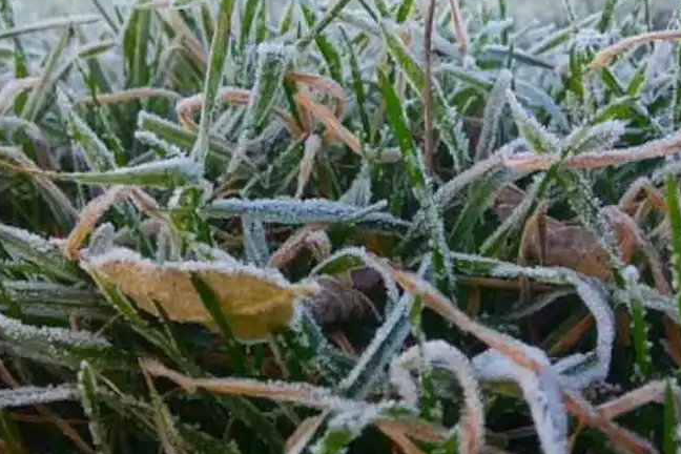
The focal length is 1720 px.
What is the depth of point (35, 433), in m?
0.313
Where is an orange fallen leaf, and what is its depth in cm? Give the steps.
Pixel: (185, 303)
Edges: (82, 265), (316, 291)
Size in the image = sqrt((316 - 82)**2 + (291 - 265)**2) = 235 px
Actual size ~ 4.0 cm
Depth = focal length * actual size / size in the image = 1720 * 4.0 / 235 = 29.3 cm
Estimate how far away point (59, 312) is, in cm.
31.5
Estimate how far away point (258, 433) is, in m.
0.292
